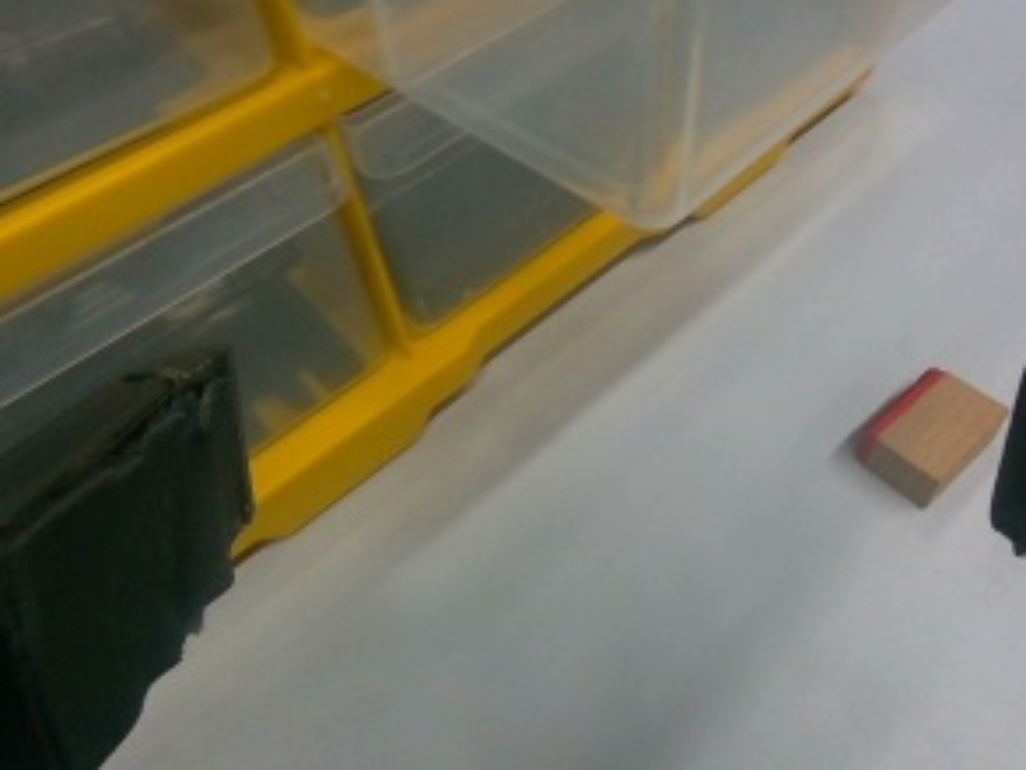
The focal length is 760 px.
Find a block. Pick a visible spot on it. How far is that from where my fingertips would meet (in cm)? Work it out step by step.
Where the fingertips would meet: at (614, 401), depth: about 11.4 cm
Block: at (933, 439), depth: about 21.1 cm
Forward = object depth - fingertip depth = 21.1 - 11.4 = 9.7 cm
Right of the fingertips: about 9.7 cm
Down from the fingertips: about 1.7 cm
Straight-line distance = sqrt(forward^2 + right^2 + down^2) = sqrt(9.7^2 + 9.7^2 + 1.7^2) = 13.8 cm
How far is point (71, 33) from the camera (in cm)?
13.2
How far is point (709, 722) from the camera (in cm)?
18.4
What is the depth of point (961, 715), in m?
0.180
